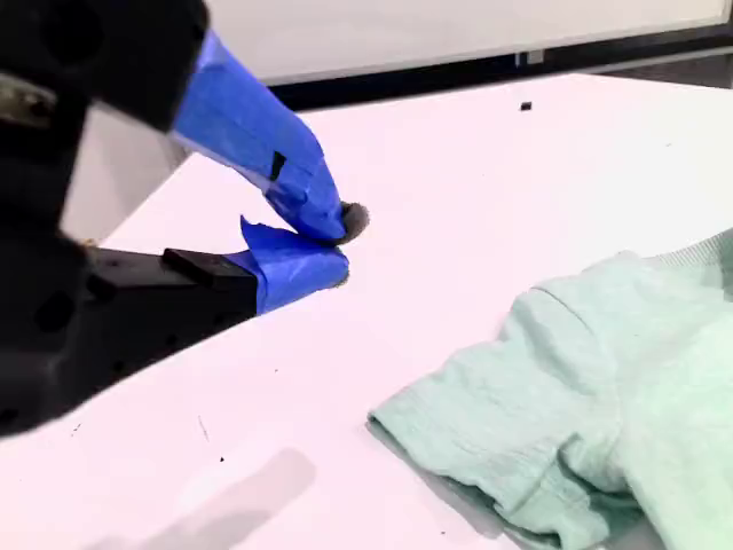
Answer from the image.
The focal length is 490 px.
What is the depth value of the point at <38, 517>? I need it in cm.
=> around 13.7 centimeters
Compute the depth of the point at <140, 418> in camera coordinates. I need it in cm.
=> around 17.1 centimeters
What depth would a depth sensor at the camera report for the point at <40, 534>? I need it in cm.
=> around 13.1 centimeters
